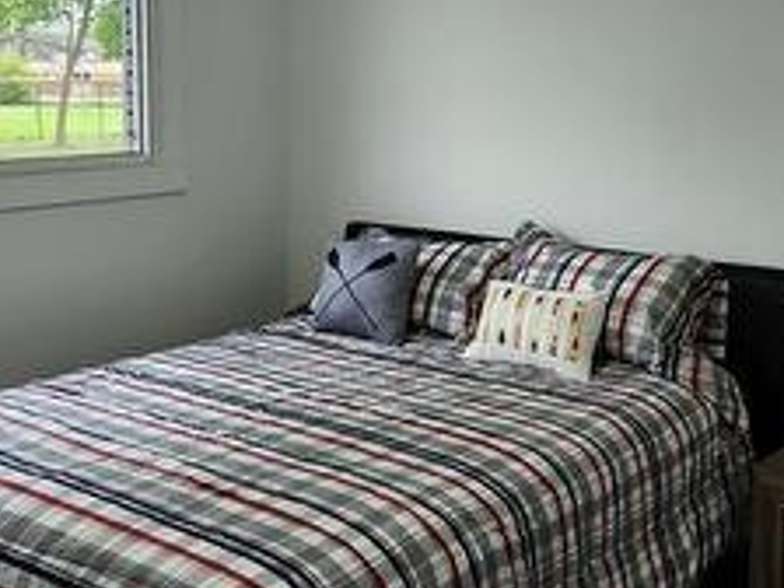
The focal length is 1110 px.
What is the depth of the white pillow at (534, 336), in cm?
305.1
